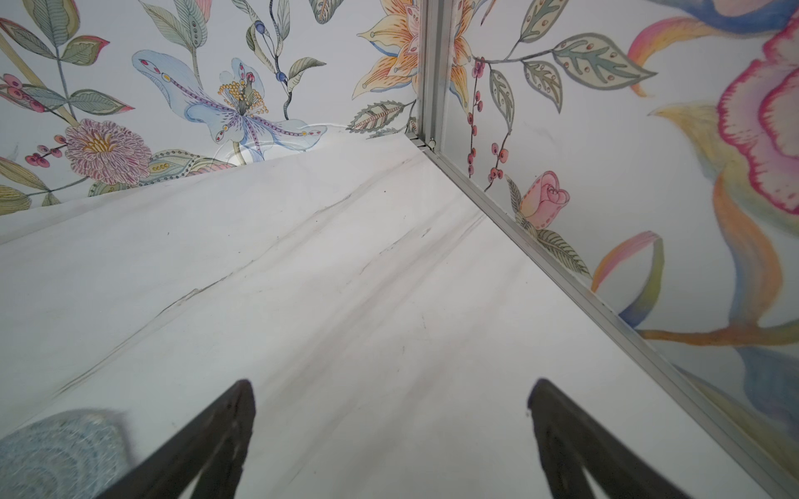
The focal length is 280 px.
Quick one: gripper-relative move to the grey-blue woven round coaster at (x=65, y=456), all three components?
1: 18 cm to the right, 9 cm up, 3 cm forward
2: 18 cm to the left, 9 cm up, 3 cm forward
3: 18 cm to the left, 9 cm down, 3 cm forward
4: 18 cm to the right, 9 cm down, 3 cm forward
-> 3
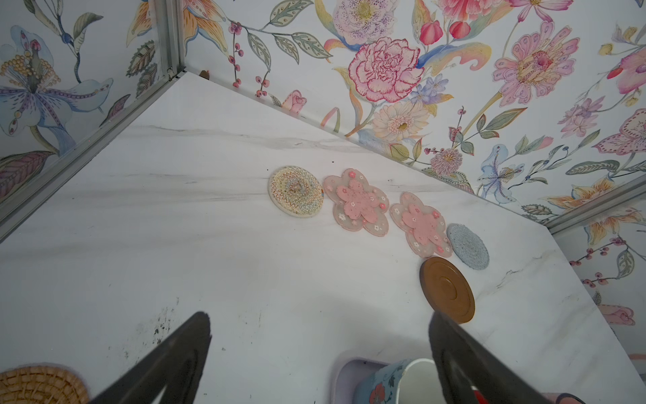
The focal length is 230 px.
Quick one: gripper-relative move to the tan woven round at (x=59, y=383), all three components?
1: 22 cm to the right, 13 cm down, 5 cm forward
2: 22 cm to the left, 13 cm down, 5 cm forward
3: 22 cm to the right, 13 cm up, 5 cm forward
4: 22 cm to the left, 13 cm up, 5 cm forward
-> 2
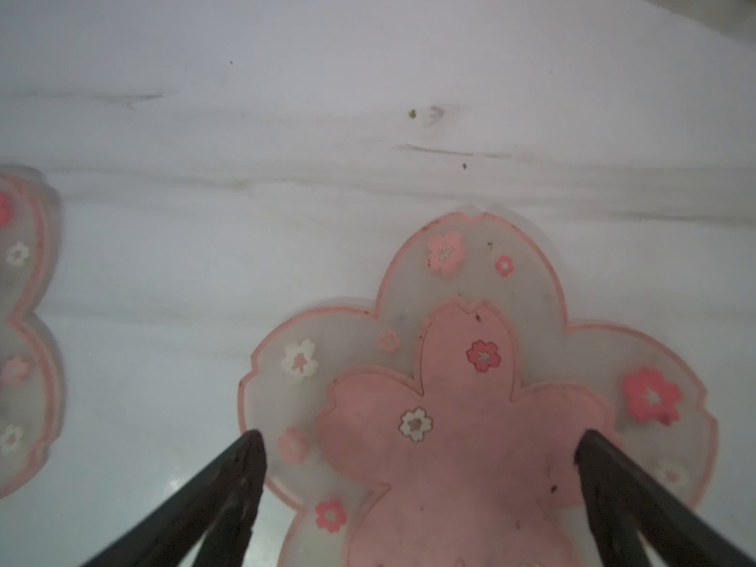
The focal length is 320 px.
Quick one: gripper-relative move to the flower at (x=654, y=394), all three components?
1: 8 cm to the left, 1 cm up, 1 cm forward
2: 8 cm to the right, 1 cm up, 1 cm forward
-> 2
